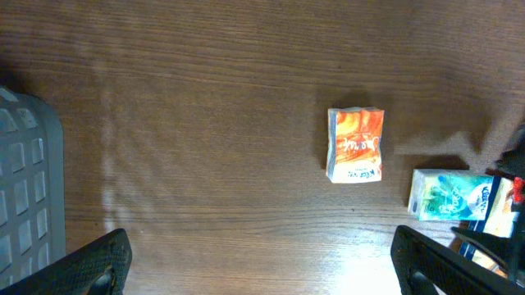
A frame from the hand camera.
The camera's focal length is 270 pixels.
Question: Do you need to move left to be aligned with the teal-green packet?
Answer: No

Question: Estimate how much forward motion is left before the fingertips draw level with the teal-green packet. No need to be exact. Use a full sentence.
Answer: The along-axis distance from the fingertips to the teal-green packet works out to 16 cm.

